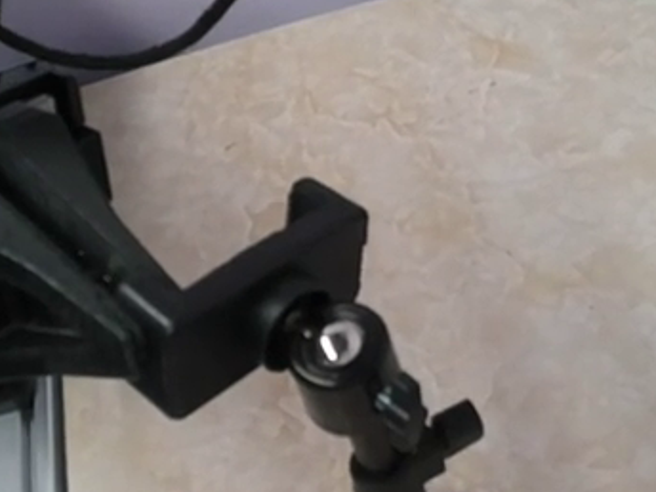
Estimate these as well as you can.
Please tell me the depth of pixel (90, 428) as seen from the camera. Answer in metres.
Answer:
0.499 metres
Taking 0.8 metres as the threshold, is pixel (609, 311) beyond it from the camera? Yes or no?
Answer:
No
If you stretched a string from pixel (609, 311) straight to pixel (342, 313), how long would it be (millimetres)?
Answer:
281 millimetres
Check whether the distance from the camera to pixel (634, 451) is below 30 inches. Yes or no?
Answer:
Yes
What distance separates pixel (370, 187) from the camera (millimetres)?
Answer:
574 millimetres
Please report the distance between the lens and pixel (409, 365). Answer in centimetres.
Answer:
48.8 centimetres
